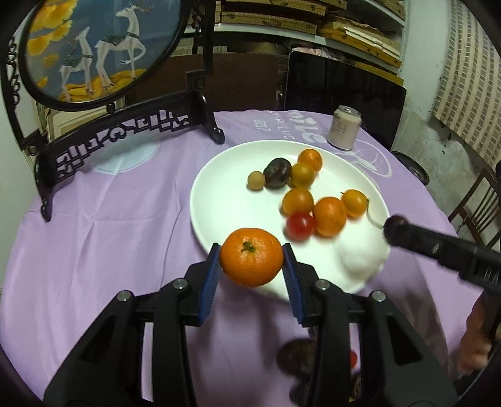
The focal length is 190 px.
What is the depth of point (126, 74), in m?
0.22
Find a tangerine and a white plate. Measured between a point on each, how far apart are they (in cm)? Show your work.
Tangerine: at (251, 261), depth ~ 10.0 cm
White plate: at (219, 200), depth ~ 23.7 cm
Offset in the image plane ~ 5.0 cm
Depth offset = 23.7 - 10.0 = 13.7 cm
Distance = sqrt(offset in the image plane**2 + depth offset**2) = sqrt(5.0**2 + 13.7**2) = 14.6 cm
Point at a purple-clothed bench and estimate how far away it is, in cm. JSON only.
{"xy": [109, 225], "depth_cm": 20.6}
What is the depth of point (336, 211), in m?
0.20
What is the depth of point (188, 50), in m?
0.75
